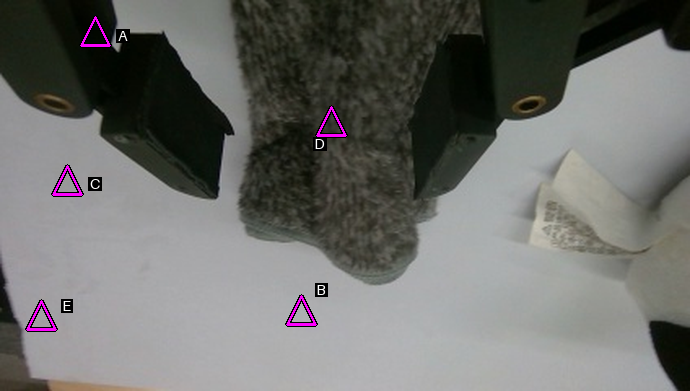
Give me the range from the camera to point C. 6.9in.
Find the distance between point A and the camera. 2.5in.
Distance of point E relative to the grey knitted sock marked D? 9.3in.
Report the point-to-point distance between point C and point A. 5.9in.
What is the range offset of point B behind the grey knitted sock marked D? 4.7in.
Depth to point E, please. 8.7in.
